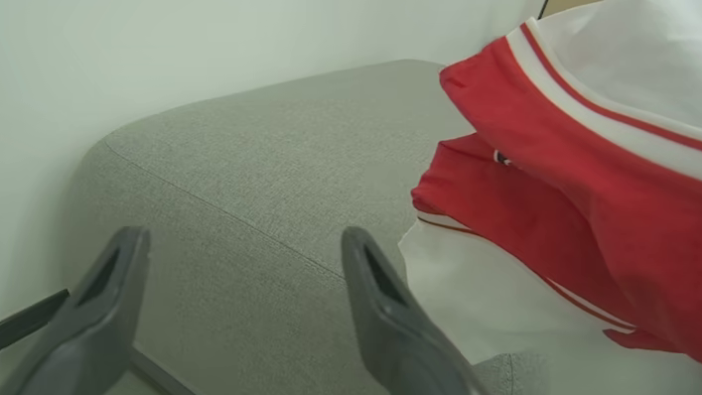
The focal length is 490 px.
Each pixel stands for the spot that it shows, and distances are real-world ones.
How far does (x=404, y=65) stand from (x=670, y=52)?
3.073 feet

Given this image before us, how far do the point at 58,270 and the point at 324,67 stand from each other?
2.239ft

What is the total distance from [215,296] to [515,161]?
11.57 inches

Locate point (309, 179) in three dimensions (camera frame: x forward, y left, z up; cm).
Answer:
(49.9, 4.2, 1.9)

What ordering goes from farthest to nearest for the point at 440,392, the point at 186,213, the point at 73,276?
the point at 73,276, the point at 186,213, the point at 440,392

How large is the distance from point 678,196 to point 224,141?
41.4 centimetres

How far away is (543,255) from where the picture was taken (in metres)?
0.270

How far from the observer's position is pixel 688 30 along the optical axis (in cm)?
24.7

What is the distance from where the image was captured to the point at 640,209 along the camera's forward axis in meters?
0.233

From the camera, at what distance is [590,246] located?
0.856 feet

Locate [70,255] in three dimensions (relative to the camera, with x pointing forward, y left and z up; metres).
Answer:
(0.523, 0.335, -0.069)

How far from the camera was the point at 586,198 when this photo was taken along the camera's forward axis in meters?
0.245

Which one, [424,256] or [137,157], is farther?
[137,157]

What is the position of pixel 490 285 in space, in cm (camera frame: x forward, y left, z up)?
(29.4, -7.7, -5.1)

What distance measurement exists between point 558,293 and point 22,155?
53.0 cm

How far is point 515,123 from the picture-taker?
276 mm

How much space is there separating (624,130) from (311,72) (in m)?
0.816

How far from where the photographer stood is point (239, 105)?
643mm

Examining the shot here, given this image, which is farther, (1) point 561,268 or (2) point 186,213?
(2) point 186,213

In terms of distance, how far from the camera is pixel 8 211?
0.493m

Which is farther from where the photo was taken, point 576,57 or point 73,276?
point 73,276

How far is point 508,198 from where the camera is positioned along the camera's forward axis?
289mm

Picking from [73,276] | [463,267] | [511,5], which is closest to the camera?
[463,267]
